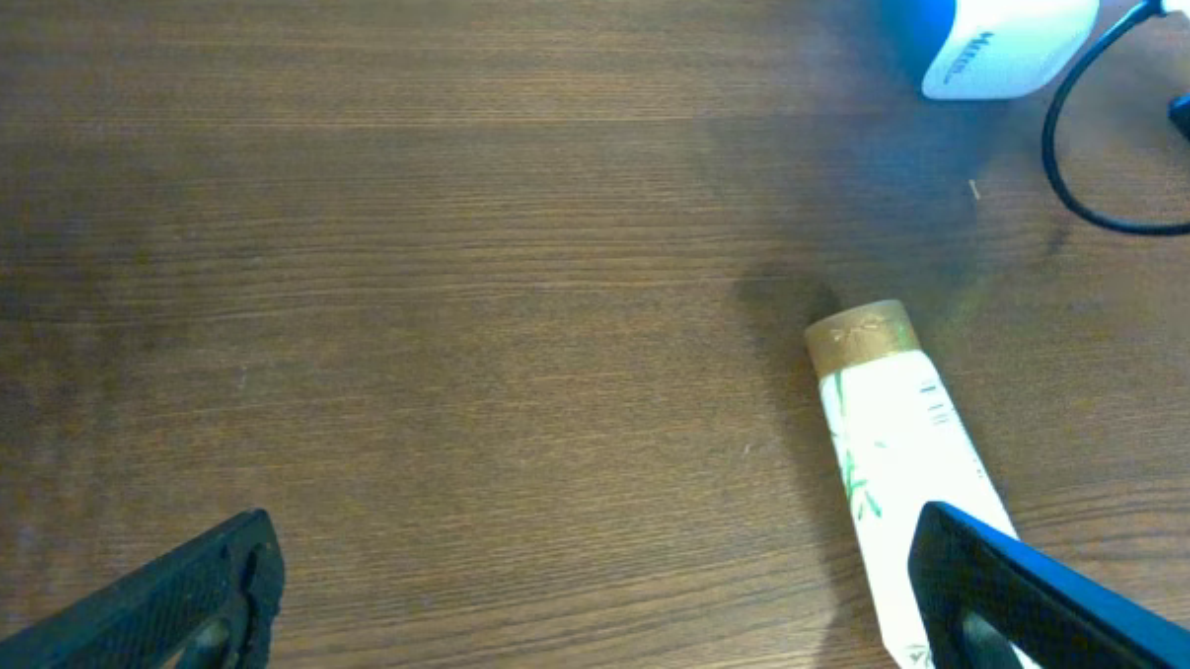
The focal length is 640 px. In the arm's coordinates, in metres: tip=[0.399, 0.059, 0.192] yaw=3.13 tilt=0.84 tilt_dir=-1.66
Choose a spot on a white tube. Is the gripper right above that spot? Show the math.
White tube: pixel (906, 454)
Spot straight below the gripper: (556, 563)
Error right in the picture ~ 0.146 m
Error up in the picture ~ 0.045 m
Picture right, in the arm's axes = (cos(yaw), sin(yaw)) = (cos(3.13), sin(3.13)) = (-1.000, 0.012)
Picture up, in the arm's axes = (-sin(yaw), cos(yaw)) = (-0.012, -1.000)
Move = error right * picture right + error up * picture up = 0.146 * (-1.000, 0.012) + 0.045 * (-0.012, -1.000) = (-0.147, -0.043) m
Target = tip + move = (0.399, 0.059) + (-0.147, -0.043) = (0.252, 0.016) m
Distance to move = sqrt((-0.147)**2 + (-0.043)**2) = 0.153 m
Lined up (within 0.02 m)? 0.153 >= 0.02, so no
